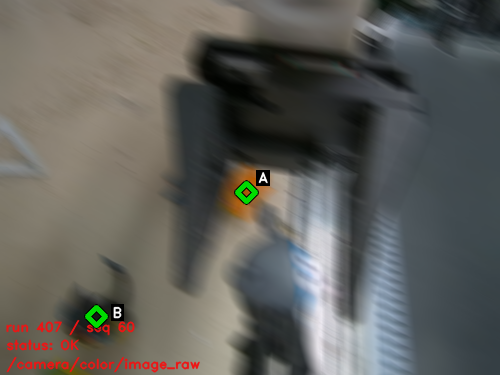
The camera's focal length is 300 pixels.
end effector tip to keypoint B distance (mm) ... 240
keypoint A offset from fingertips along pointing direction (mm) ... 251
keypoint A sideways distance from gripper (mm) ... 42 left
